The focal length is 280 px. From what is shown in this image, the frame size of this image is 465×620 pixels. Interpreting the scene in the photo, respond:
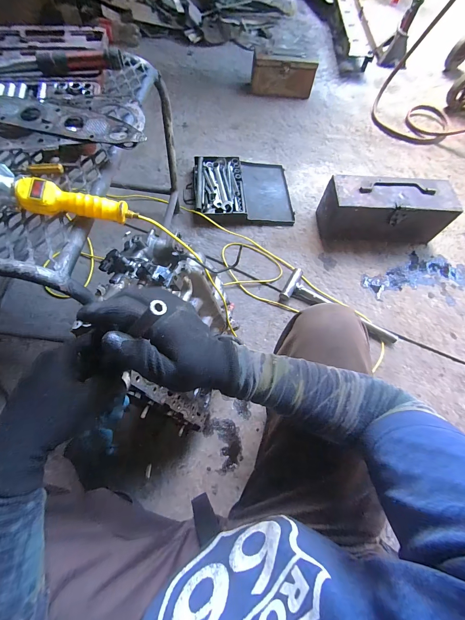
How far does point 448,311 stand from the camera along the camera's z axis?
3.506ft

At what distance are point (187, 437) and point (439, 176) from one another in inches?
64.29

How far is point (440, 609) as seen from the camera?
6.35 inches

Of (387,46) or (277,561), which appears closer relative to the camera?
(277,561)

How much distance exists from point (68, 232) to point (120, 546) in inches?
18.38

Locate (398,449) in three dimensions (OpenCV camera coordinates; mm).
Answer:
(153, 129, 263)

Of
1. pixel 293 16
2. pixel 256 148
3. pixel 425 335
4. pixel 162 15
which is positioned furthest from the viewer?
pixel 293 16

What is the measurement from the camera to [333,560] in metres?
0.278

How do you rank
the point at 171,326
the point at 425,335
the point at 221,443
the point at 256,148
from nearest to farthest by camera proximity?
the point at 171,326, the point at 221,443, the point at 425,335, the point at 256,148

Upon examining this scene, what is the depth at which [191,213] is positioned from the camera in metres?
1.115

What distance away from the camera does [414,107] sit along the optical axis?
5.315 feet

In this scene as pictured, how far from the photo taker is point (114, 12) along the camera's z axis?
64.00 inches

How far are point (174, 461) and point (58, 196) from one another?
26.54 inches

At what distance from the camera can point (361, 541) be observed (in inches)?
15.13

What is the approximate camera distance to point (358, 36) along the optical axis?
171.1cm

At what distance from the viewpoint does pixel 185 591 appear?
0.315 m

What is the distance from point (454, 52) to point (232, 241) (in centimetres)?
211.8

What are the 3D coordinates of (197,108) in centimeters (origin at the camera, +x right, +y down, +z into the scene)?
(-17.8, -99.8, 137.0)

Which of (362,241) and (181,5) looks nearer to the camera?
(362,241)

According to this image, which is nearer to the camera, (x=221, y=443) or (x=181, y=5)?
(x=221, y=443)

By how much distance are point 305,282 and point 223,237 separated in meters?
0.356

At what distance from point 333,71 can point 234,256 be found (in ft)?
5.249

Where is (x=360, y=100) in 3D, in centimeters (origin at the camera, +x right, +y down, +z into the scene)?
(72.5, -120.2, 162.4)
